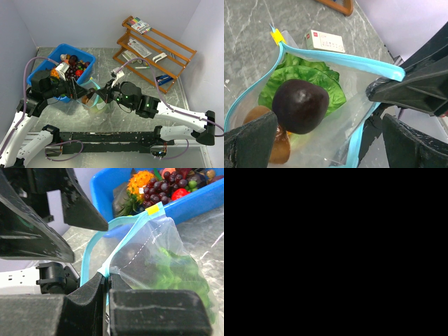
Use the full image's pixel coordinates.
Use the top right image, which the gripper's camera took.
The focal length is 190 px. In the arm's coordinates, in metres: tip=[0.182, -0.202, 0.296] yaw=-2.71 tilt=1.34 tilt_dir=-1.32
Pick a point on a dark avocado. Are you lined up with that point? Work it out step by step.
Dark avocado: pixel (300, 105)
Where the gripper would land if lowered straight down: (298, 125)
Gap right in the picture: about -0.006 m
Gap up in the picture: about 0.017 m
Picture right, in the arm's axes = (cos(yaw), sin(yaw)) = (cos(-2.71), sin(-2.71)) = (-0.908, -0.418)
Picture up, in the arm's axes = (-sin(yaw), cos(yaw)) = (0.418, -0.908)
Move = gap right * picture right + gap up * picture up = -0.006 * (-0.908, -0.418) + 0.017 * (0.418, -0.908) = (0.013, -0.013) m
New position = tip + move = (0.182, -0.202) + (0.013, -0.013) = (0.195, -0.215) m
Distance to move = sqrt(0.013^2 + (-0.013)^2) = 0.018 m
Lined up (within 0.02 m)? 0.018 < 0.02, so yes
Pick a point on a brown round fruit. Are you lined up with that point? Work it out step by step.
Brown round fruit: pixel (280, 144)
Where the gripper would land if lowered straight down: (298, 125)
Gap right in the picture: about -0.006 m
Gap up in the picture: about -0.017 m
Picture right, in the arm's axes = (cos(yaw), sin(yaw)) = (cos(-2.71), sin(-2.71)) = (-0.908, -0.418)
Picture up, in the arm's axes = (-sin(yaw), cos(yaw)) = (0.418, -0.908)
Move = gap right * picture right + gap up * picture up = -0.006 * (-0.908, -0.418) + (-0.017) * (0.418, -0.908) = (-0.002, 0.018) m
New position = tip + move = (0.182, -0.202) + (-0.002, 0.018) = (0.180, -0.184) m
Distance to move = sqrt((-0.002)^2 + 0.018^2) = 0.018 m
Lined up (within 0.02 m)? 0.018 < 0.02, so yes
